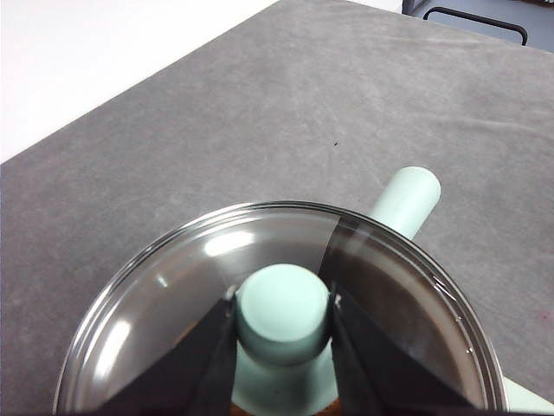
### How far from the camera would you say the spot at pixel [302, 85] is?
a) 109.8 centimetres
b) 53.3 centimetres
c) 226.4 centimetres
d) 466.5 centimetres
b) 53.3 centimetres

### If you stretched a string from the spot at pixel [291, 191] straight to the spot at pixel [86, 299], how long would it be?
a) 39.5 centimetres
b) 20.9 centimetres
b) 20.9 centimetres

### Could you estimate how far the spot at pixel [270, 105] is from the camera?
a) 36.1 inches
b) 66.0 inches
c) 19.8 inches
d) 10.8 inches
c) 19.8 inches

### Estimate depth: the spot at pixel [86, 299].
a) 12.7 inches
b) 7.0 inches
a) 12.7 inches

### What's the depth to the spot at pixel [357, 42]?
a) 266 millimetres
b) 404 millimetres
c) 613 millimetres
c) 613 millimetres

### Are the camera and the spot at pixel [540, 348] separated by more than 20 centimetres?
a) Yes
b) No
a) Yes

